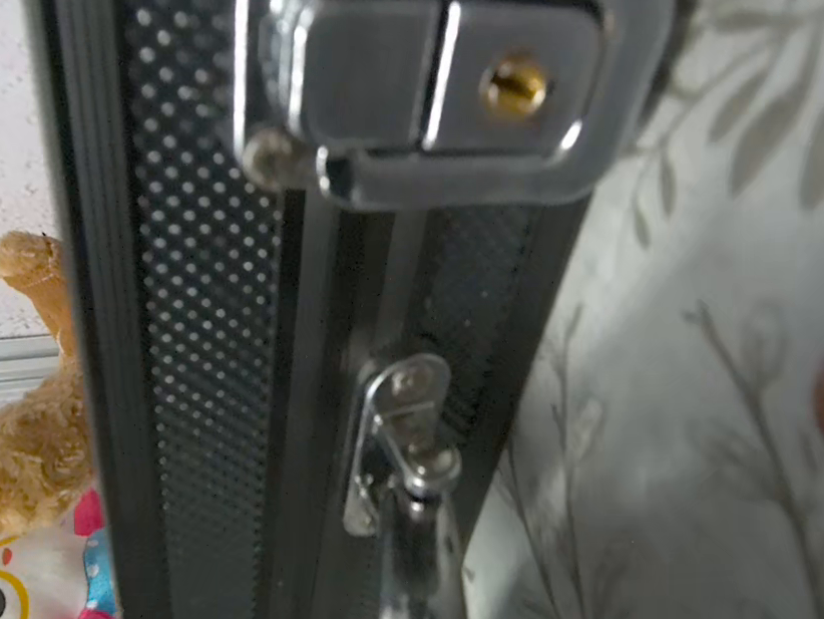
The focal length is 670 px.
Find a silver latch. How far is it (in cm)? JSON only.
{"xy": [455, 15], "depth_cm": 6.2}
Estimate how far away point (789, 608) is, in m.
0.07
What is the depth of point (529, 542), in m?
0.11
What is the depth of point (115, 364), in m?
0.09
